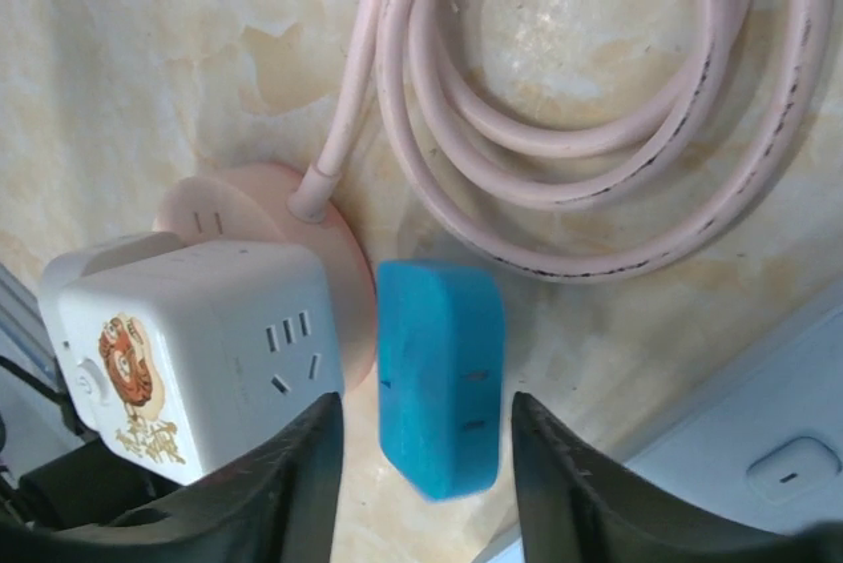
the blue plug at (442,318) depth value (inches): 5.8
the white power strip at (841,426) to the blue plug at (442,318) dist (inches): 3.5
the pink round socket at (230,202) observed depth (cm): 19.6
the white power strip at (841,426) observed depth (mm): 113
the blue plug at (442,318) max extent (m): 0.065
